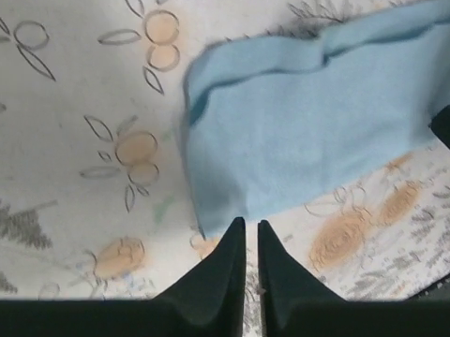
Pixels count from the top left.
1. Which direction and how far sideways to align the fingertips with the small blue cloth located at [313, 108]? A rough figure will do.
1 in to the right
2. In this picture, how far from the camera is the small blue cloth located at [313, 108]? A rough figure will do.
6 in
